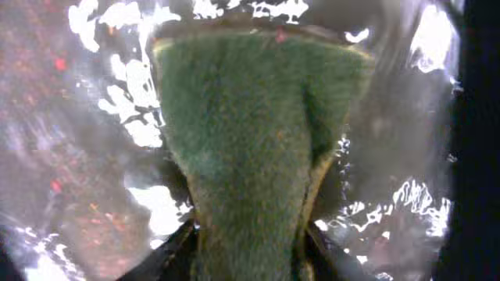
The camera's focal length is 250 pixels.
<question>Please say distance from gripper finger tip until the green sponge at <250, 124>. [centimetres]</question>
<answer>About 4.3 cm from the green sponge at <250, 124>.</answer>
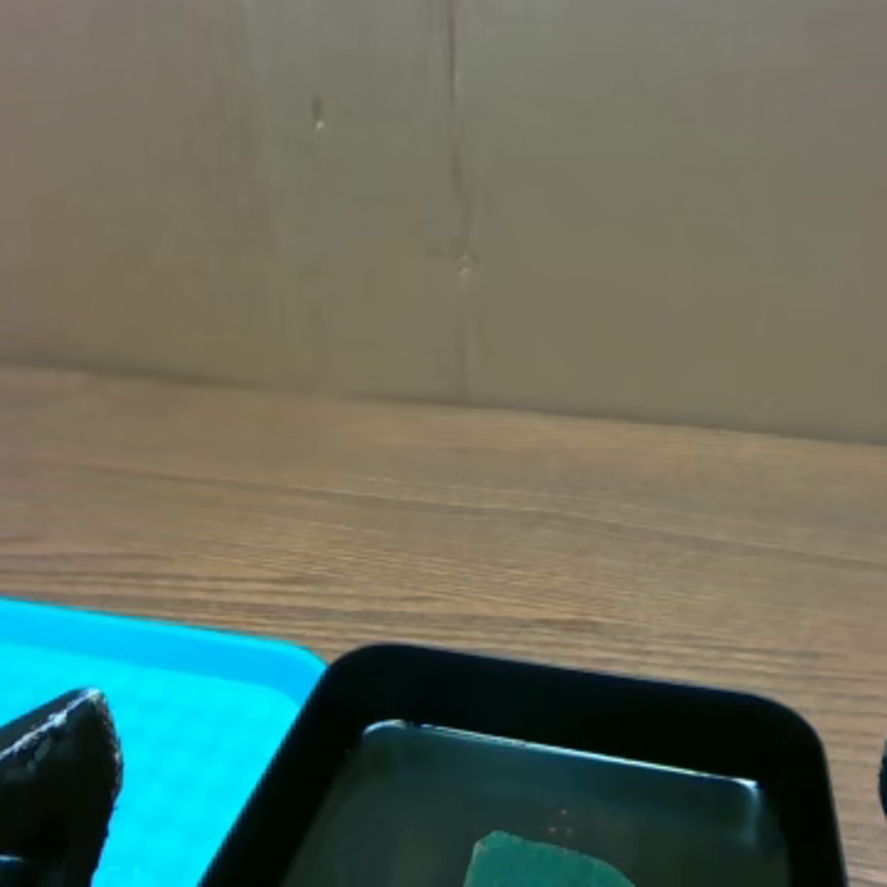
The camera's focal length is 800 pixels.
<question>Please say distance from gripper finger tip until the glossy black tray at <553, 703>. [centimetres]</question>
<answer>About 23.7 cm from the glossy black tray at <553, 703>.</answer>
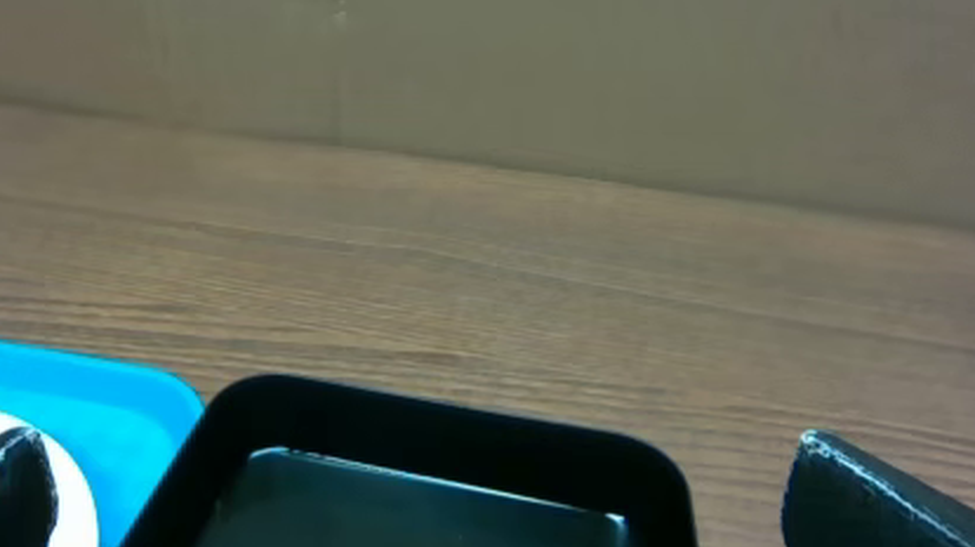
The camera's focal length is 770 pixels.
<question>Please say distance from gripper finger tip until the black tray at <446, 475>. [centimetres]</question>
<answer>About 24.3 cm from the black tray at <446, 475>.</answer>
